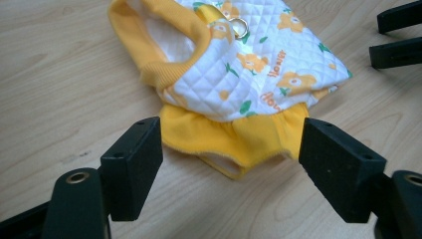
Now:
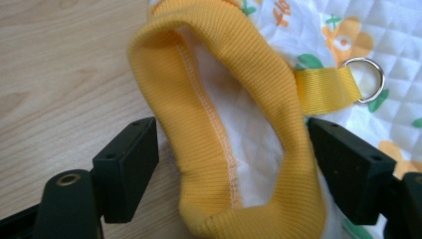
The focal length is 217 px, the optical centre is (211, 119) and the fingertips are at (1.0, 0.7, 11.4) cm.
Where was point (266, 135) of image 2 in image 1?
[185, 46]
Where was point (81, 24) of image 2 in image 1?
[76, 21]
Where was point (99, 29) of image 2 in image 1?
[87, 23]
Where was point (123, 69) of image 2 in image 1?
[104, 39]
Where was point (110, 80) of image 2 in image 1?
[96, 45]
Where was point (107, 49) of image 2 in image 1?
[94, 31]
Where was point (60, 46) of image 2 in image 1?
[64, 31]
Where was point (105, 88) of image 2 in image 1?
[94, 48]
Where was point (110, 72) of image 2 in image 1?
[96, 41]
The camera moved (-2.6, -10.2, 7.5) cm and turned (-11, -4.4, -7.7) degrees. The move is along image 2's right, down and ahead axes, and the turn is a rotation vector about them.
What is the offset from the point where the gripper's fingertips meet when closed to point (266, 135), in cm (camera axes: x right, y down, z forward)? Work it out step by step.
Same point in image 1: (185, 46)
Lens distortion: small
With the camera's turn undone = (185, 46) rotated by (11, 4.4, 7.7) degrees = (214, -6)
Parallax in y = -6 - 135 = -141 px
Pixels from centre = -6 - 119 = -125 px
Depth = (focal length * move down - pixels from centre * move ahead) / parallax = (217 * (-10.2) - (-125) * 7.5) / (-141) = (-2213.4 - (-937.5)) / (-141) = -1275.9 / (-141) = 9.0 cm
Right of the camera = (x - centre x) * depth / focal length = (266 - 211) * 9.0 / 217 = 2.3 cm
Down from the camera = (y - centre y) * depth / focal length = (135 - 119) * 9.0 / 217 = 0.7 cm
Offset = (right, down, depth) - fingertips = (2.3, 0.7, 9.0) - (1.0, 0.7, 11.4) = (1.3, 0.0, -2.4) cm
Would the fingertips close on that exact spot? yes
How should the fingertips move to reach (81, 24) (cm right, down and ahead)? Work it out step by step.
Same point in image 1: (76, 21)
Lens distortion: small
With the camera's turn undone = (76, 21) rotated by (11, 4.4, 7.7) degrees = (102, -47)
Parallax in y = -47 - 24 = -71 px
Pixels from centre = -47 - 119 = -166 px
Depth = (focal length * move down - pixels from centre * move ahead) / parallax = (217 * (-10.2) - (-166) * 7.5) / (-71) = (-2213.4 - (-1245)) / (-71) = -968.4 / (-71) = 13.6 cm
Right of the camera = (x - centre x) * depth / focal length = (81 - 211) * 13.6 / 217 = -8.1 cm
Down from the camera = (y - centre y) * depth / focal length = (24 - 119) * 13.6 / 217 = -6.0 cm
Offset = (right, down, depth) - fingertips = (-8.1, -6.0, 13.6) - (1.0, 0.7, 11.4) = (-9.1, -6.7, 2.2) cm
Would the fingertips close on that exact spot? no
